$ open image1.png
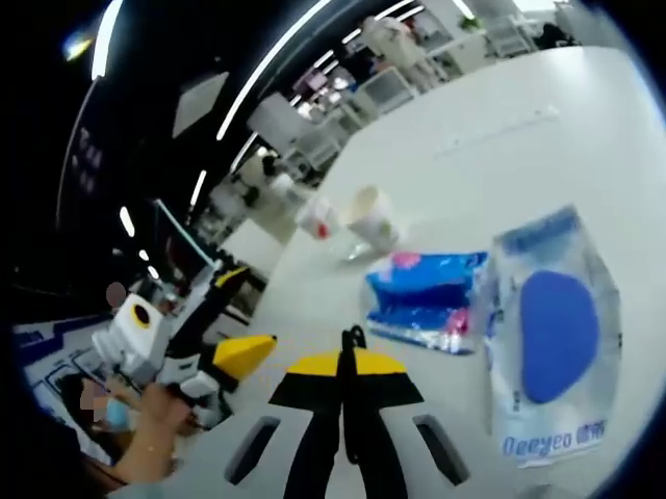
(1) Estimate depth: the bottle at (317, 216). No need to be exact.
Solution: 316mm
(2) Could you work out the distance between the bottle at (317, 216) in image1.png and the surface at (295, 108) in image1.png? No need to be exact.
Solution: 5613mm
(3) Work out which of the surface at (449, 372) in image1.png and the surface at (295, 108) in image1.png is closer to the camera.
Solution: The surface at (449, 372) in image1.png
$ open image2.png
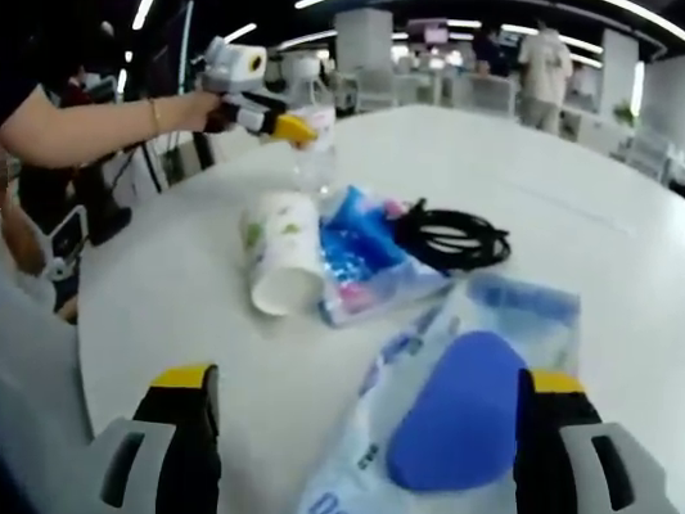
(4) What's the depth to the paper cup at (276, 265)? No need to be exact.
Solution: 172mm
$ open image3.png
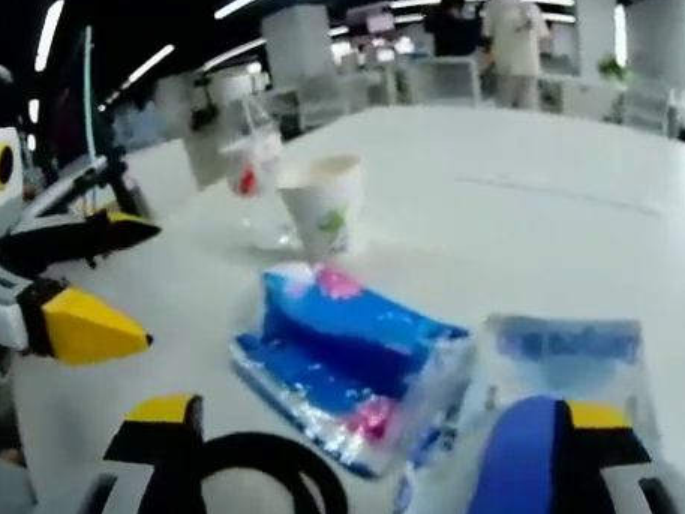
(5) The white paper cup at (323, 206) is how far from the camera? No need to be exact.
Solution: 243mm
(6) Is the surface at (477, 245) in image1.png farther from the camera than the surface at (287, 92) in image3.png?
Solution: No
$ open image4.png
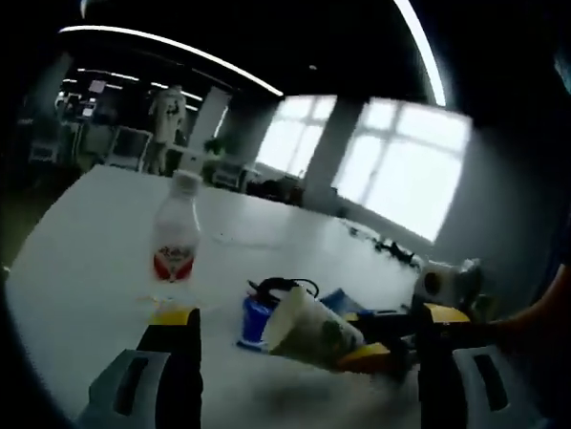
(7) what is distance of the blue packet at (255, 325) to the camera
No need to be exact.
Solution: 240mm
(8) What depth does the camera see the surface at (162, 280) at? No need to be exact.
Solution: 184mm
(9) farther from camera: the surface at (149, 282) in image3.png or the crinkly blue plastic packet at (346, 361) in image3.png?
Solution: The surface at (149, 282) in image3.png
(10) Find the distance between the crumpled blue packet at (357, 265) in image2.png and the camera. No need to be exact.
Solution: 231mm
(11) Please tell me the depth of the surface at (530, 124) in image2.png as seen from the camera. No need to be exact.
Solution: 1839mm
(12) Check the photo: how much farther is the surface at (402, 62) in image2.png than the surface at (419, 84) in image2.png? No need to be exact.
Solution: 1093mm
